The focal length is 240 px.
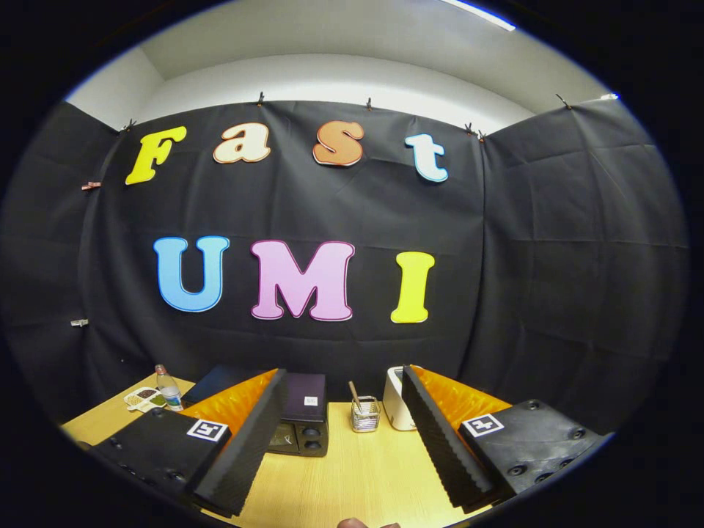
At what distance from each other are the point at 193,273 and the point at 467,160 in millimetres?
1265

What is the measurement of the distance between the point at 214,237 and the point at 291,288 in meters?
0.350

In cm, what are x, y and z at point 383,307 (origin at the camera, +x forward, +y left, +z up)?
(80.9, -10.9, -17.4)

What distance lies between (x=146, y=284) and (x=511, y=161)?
5.354 feet

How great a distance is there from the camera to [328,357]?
2.546 feet

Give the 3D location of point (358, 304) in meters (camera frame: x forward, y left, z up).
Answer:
(0.796, -0.024, -0.159)

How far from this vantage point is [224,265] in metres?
0.730

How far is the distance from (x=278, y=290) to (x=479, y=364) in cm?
89.2

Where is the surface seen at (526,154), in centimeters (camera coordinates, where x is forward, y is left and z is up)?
(66.4, -72.8, 52.7)

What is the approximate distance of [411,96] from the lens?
0.863m

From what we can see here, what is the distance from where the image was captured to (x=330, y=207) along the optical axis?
2.570 ft

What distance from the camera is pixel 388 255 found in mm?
816

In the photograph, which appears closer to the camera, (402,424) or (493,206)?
(402,424)

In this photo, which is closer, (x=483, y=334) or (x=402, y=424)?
(x=402, y=424)

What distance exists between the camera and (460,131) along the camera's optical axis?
35.50 inches

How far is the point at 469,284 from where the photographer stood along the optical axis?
2.857 ft

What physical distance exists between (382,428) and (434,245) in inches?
29.35

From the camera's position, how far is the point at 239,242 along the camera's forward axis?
0.740 m

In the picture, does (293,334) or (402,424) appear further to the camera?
(293,334)

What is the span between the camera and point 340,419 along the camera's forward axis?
0.586 m

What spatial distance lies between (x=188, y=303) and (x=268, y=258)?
370 mm
